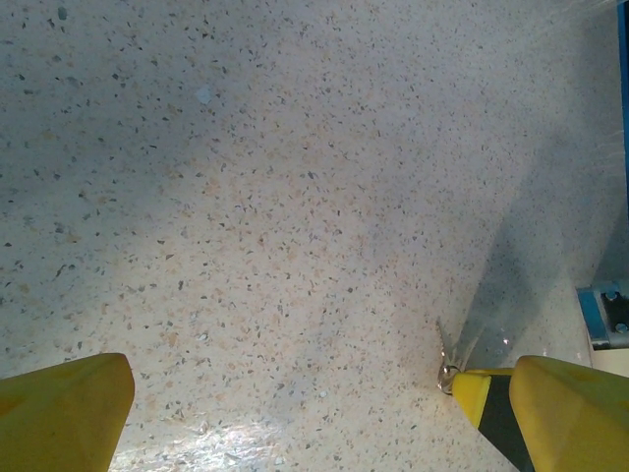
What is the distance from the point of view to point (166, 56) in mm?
186

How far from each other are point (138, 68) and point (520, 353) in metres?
0.38

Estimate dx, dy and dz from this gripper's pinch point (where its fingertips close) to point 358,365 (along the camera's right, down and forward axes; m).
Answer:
(0.027, 0.046, 0.147)

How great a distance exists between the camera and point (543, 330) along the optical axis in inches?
15.27

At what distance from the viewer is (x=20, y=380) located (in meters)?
0.08

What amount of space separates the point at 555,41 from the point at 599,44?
15.3 cm

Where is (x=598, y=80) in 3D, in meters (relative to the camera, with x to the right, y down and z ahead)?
(0.403, -0.219, 0.536)

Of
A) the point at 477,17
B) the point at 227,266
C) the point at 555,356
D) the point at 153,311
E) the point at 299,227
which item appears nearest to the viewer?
the point at 153,311

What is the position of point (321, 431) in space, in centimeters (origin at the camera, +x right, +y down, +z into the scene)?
(0.6, 11.3, 22.1)

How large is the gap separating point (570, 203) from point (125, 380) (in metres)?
0.51

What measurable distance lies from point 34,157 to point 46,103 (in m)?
0.02

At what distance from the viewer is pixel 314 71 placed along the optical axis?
0.24 meters

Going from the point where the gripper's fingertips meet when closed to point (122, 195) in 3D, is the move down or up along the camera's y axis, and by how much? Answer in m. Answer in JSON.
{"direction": "up", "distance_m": 0.052}

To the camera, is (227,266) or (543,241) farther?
(543,241)

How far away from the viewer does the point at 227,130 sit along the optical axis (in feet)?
0.66

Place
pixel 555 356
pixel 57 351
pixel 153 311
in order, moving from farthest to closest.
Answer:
pixel 555 356
pixel 153 311
pixel 57 351

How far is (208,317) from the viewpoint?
0.19 m

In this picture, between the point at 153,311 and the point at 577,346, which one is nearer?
the point at 153,311

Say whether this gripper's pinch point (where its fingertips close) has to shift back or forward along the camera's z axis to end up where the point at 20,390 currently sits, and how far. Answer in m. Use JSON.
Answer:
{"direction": "back", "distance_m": 0.020}

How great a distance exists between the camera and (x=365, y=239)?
252 mm

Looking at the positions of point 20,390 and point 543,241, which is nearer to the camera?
point 20,390

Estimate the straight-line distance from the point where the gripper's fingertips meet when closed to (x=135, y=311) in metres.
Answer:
0.11

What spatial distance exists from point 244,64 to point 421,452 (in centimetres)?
27.7

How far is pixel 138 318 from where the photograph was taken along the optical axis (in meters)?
0.17

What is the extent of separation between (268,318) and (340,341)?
2.08 inches

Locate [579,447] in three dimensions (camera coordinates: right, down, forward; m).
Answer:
(0.050, 0.039, 0.071)

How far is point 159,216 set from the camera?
17.8 centimetres
